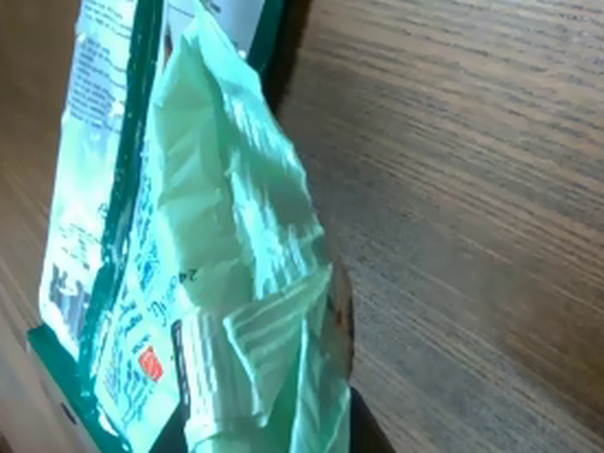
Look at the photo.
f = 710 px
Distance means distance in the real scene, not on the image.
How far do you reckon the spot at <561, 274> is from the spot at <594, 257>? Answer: My estimate is 0.9 cm.
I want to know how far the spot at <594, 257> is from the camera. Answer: Roughly 16.2 cm.
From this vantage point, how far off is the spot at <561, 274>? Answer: It's 16.9 cm away.
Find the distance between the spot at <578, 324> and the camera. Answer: About 16.7 cm.
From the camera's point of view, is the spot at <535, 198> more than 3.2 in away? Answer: yep
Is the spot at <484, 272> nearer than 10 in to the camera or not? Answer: yep
